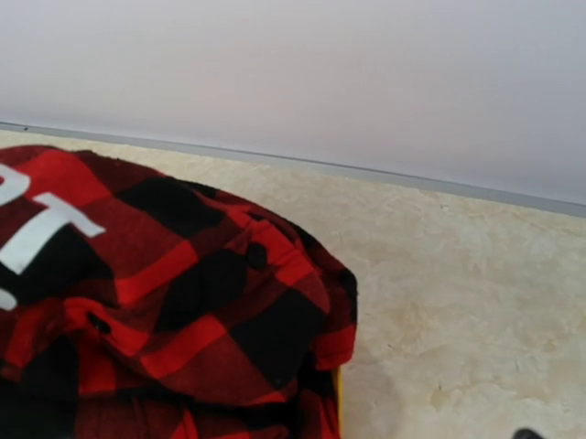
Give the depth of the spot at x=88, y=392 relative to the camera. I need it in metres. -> In this image, the depth of the spot at x=88, y=392 is roughly 0.180 m.
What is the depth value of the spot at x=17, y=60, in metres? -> The camera is separated from the spot at x=17, y=60 by 0.607 m.
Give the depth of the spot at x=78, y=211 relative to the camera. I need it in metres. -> Seen from the camera, the spot at x=78, y=211 lies at a depth of 0.163 m.
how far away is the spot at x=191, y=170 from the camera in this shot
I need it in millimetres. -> Relative to the camera, the spot at x=191, y=170 sits at a depth of 567 mm.
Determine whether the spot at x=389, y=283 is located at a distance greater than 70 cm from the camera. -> No
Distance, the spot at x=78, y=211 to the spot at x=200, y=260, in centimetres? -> Measured in 3D, the distance from the spot at x=78, y=211 to the spot at x=200, y=260 is 5.2 cm.
